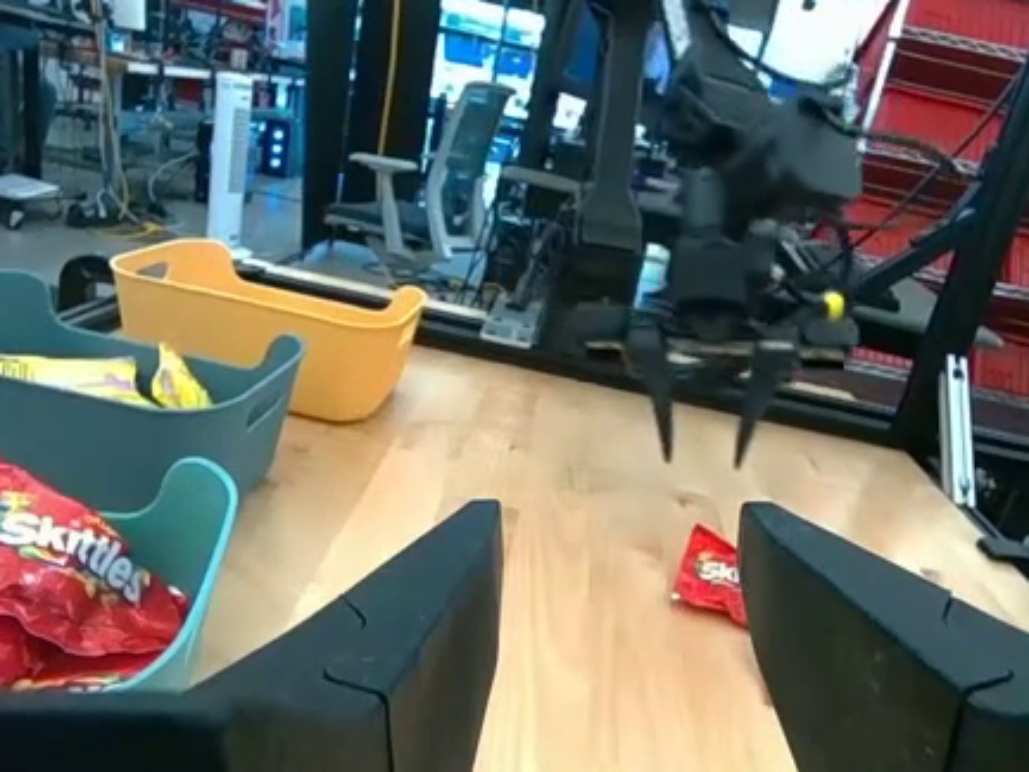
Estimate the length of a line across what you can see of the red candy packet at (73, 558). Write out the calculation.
Physical size ~ 4.8 cm
Endpoints: (35, 635), (96, 514)
Apparent size = sqrt((96 - 35)**2 + (635 - 514)**2) = 136 px
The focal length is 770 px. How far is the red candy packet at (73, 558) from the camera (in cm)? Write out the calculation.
Distance from the camera = focal length * physical size / apparent size = 770 * 4.8 / 136 = 27.2 cm
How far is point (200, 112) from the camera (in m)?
4.221
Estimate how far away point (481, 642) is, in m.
0.088
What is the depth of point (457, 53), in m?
3.617
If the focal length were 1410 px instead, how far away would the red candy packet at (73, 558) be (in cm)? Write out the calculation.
Distance from the camera = focal length * physical size / apparent size = 1410 * 4.8 / 136 = 49.8 cm
